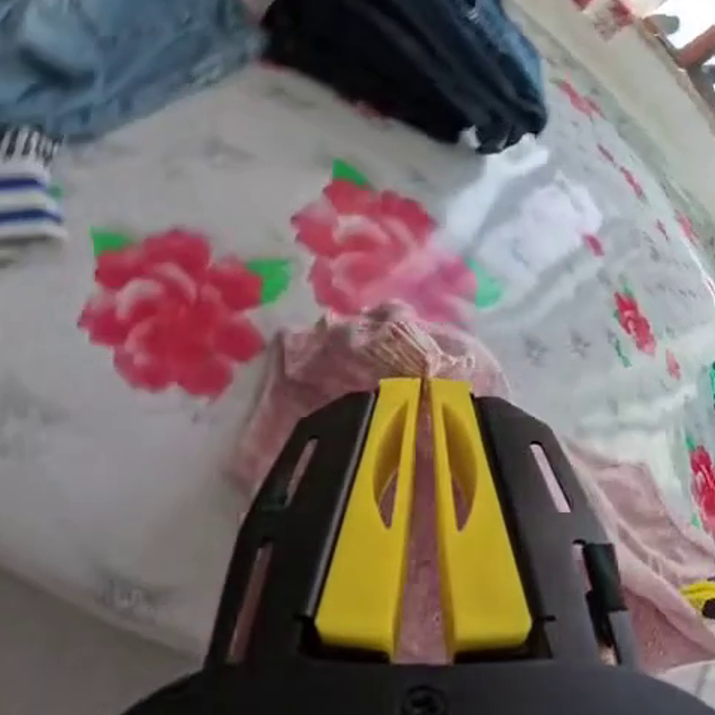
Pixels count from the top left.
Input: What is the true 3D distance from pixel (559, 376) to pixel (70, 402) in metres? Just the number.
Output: 0.590
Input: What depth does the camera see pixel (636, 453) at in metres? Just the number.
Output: 0.602
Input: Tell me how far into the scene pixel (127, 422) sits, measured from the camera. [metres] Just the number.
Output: 0.289
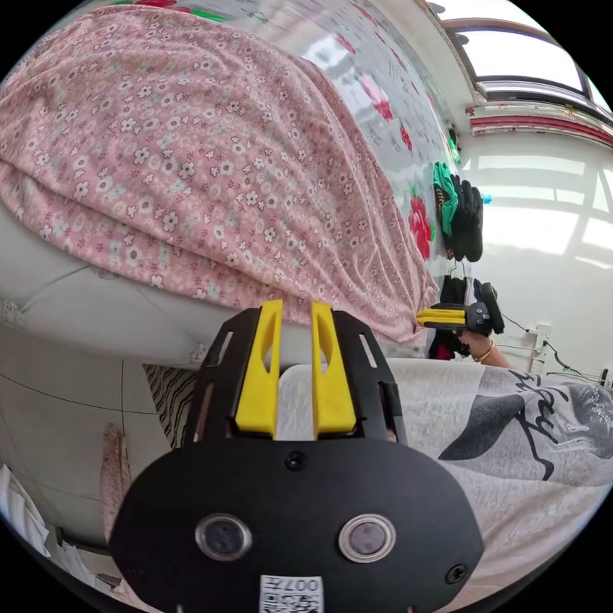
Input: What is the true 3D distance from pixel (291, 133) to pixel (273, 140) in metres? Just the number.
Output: 0.032
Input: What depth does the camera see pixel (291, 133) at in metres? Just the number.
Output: 0.202
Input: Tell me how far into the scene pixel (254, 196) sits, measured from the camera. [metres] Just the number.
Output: 0.192
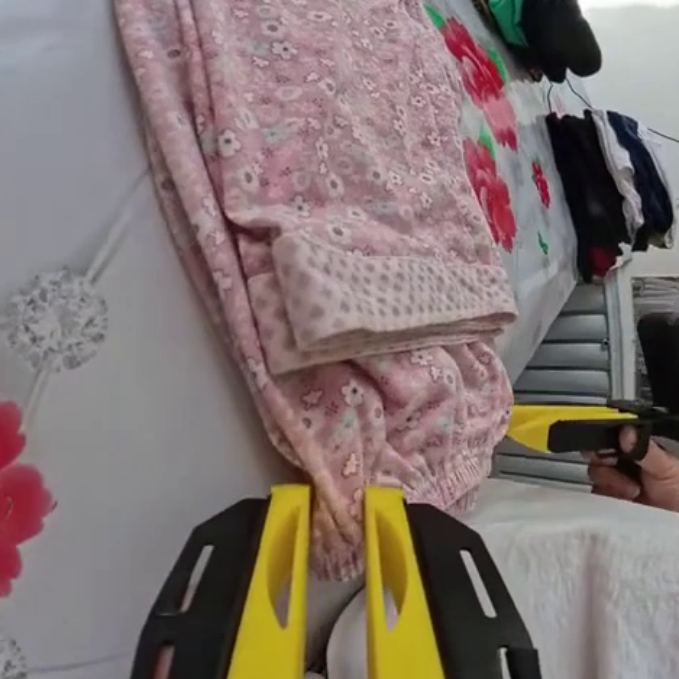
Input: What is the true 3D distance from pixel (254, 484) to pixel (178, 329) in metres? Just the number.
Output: 0.064
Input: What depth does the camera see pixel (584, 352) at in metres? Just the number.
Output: 1.636
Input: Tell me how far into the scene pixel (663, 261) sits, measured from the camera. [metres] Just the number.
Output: 1.428
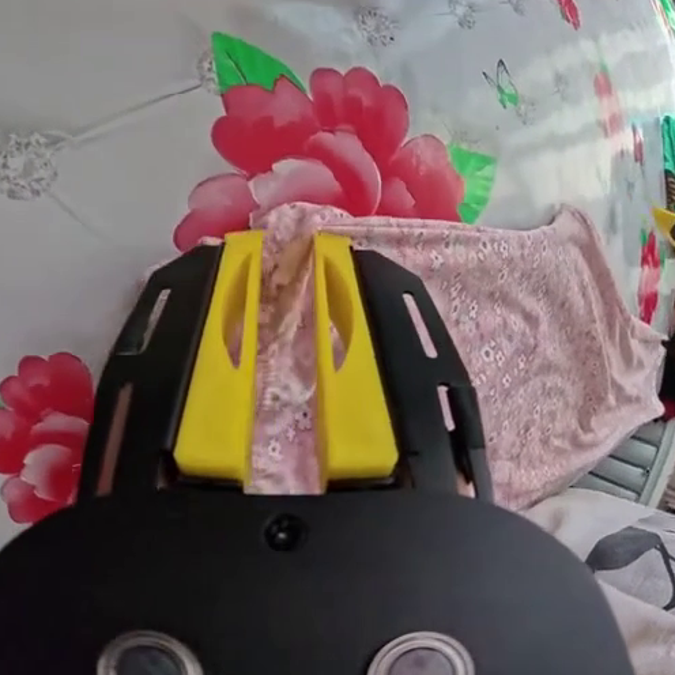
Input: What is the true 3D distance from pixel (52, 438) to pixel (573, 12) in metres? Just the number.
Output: 0.867
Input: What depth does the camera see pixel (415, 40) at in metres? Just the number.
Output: 0.271
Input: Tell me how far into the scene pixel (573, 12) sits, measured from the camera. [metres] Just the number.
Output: 0.417
